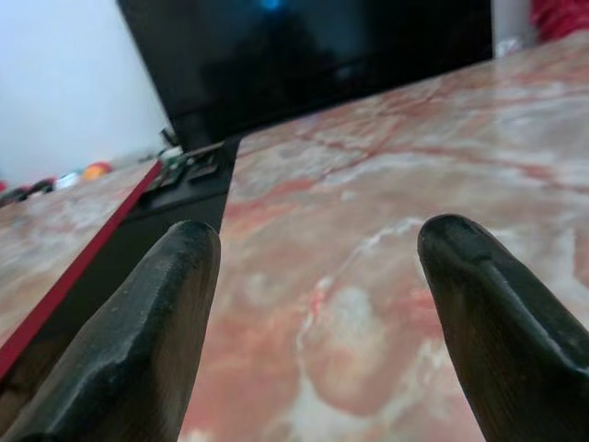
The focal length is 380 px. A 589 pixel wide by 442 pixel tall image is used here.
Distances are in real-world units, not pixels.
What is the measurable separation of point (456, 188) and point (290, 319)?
204 mm

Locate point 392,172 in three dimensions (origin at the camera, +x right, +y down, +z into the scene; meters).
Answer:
(0.107, -0.058, 0.419)

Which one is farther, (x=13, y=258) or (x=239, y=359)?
(x=13, y=258)

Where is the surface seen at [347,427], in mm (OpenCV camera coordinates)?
(24, 97, 179)

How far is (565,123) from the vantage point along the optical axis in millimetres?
402

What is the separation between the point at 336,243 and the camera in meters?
0.325

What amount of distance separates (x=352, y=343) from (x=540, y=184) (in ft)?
0.730

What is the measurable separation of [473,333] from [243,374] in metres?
0.181

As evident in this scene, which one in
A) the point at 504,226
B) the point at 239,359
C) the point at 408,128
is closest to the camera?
the point at 239,359

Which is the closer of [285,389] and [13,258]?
[285,389]

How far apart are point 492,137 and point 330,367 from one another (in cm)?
34.5

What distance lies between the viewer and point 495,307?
67mm

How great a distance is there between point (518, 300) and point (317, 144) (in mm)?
554

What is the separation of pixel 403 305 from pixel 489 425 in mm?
170

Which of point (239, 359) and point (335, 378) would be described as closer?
point (335, 378)

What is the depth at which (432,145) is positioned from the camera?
17.86 inches

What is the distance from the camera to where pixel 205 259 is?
0.090 m

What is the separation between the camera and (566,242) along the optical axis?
0.247 m

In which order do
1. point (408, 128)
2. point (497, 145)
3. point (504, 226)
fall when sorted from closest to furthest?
point (504, 226) < point (497, 145) < point (408, 128)

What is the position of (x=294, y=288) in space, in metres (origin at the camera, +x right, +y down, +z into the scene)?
(-0.002, 0.049, 0.285)

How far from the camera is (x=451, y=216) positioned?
0.100 meters

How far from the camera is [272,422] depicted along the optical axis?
0.635 ft

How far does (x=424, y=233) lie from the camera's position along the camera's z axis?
4.00 inches
